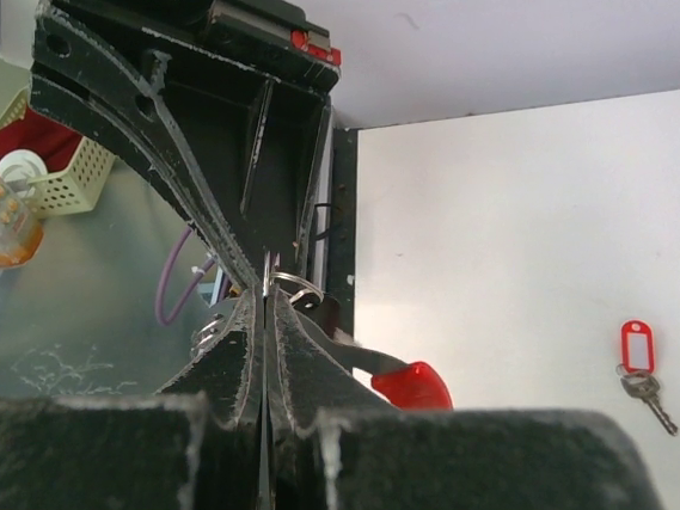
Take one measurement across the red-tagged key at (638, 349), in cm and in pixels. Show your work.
Physical size ≈ 4.2 cm
Edge pixels: (638, 320), (638, 369)
Size in pixels = 369 - 320 = 49 px
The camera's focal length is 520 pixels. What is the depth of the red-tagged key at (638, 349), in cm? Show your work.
Depth = focal length · physical size / size in pixels = 520 · 4.2 / 49 = 44.6 cm
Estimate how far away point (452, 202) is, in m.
0.607
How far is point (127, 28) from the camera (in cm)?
16.1
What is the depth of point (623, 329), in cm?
44.6
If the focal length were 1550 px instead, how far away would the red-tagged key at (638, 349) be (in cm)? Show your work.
Depth = focal length · physical size / size in pixels = 1550 · 4.2 / 49 = 132.9 cm
